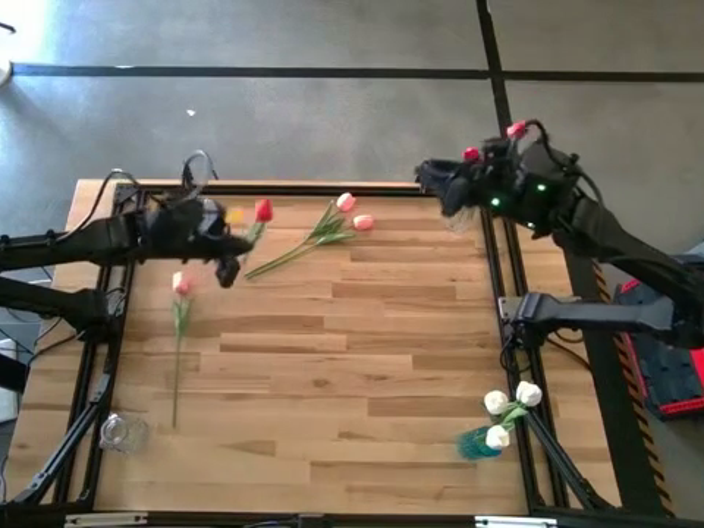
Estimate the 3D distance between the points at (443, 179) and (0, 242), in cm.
67.4
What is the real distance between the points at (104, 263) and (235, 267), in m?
0.207
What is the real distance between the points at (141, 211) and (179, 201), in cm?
7.6
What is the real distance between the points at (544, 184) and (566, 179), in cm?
2.6
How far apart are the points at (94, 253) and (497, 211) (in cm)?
62.2
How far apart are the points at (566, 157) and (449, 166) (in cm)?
19.3
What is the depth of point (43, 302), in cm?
82.3
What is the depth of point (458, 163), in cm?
77.5
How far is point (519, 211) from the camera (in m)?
0.692
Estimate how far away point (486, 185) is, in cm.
71.0
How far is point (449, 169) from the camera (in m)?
0.786
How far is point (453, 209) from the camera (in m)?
0.682
